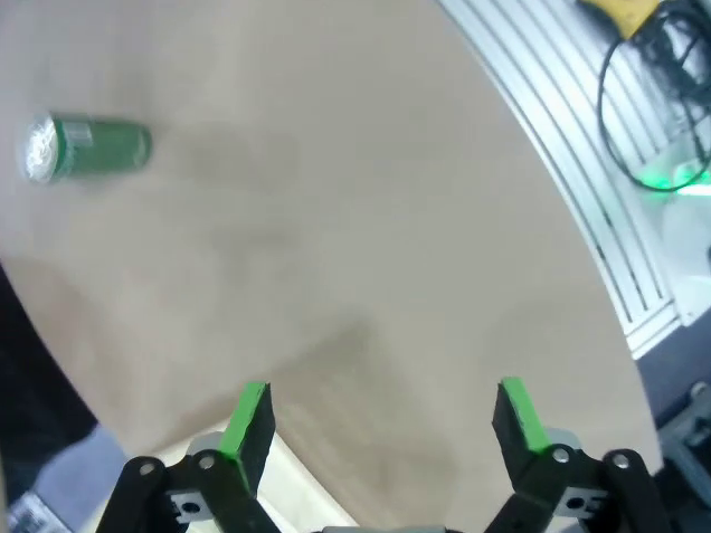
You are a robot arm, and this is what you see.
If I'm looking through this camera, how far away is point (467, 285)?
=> 342mm
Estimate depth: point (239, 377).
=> 390mm
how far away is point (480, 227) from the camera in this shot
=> 329mm
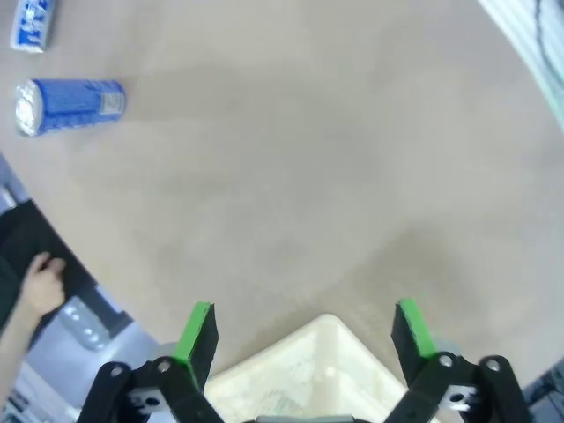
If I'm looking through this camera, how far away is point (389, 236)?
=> 325mm
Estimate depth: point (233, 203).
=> 338mm
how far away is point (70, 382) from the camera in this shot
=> 1686mm
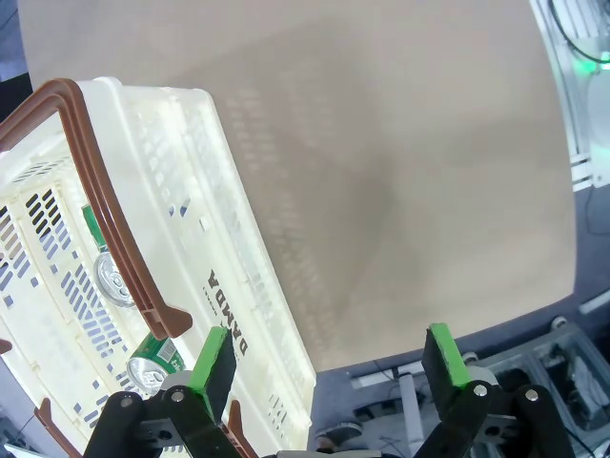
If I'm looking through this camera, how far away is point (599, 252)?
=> 1196mm
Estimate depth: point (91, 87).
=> 149mm
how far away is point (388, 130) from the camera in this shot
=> 317mm
